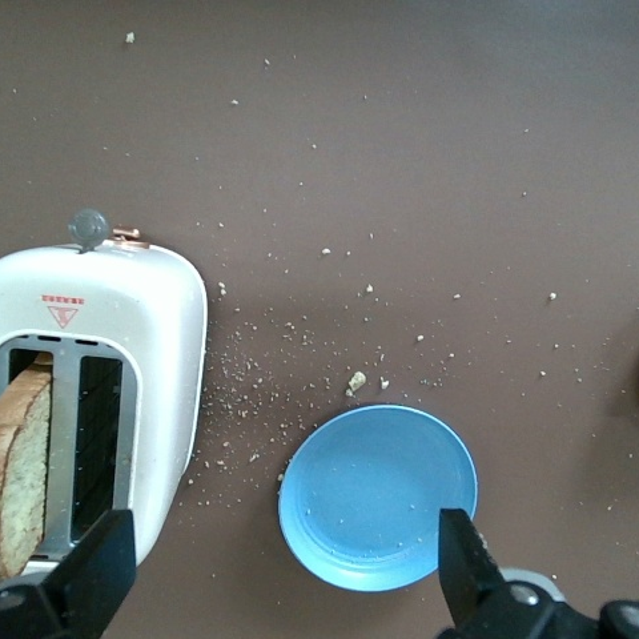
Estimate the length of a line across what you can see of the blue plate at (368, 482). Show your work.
True size ≈ 19.5 cm
Edges: (319, 576), (431, 417)
Size in pixels = √((431 − 319)² + (576 − 417)²) = 194 px
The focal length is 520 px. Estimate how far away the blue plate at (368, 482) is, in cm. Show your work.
Depth = focal length × true size / size in pixels = 520 × 19.5 / 194 = 52.3 cm
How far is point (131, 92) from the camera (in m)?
0.436
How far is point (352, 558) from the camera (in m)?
0.528
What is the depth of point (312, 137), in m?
0.460
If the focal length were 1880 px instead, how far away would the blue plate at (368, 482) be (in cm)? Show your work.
Depth = focal length × true size / size in pixels = 1880 × 19.5 / 194 = 189.0 cm
